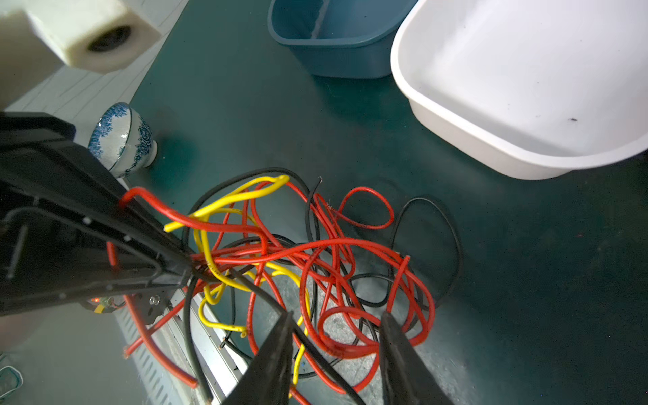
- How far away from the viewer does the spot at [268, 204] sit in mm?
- Roughly 276 mm from the viewpoint.
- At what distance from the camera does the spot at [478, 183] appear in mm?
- About 194 mm from the camera.
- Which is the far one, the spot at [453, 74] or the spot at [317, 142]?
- The spot at [317, 142] is further away.
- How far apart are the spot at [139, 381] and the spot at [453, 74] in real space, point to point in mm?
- Approximately 498 mm.
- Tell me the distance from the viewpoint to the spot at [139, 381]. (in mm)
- 291 mm.
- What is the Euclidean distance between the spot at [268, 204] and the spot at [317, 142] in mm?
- The distance is about 92 mm.
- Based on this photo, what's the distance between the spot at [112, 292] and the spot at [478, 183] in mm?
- Best guess: 249 mm.
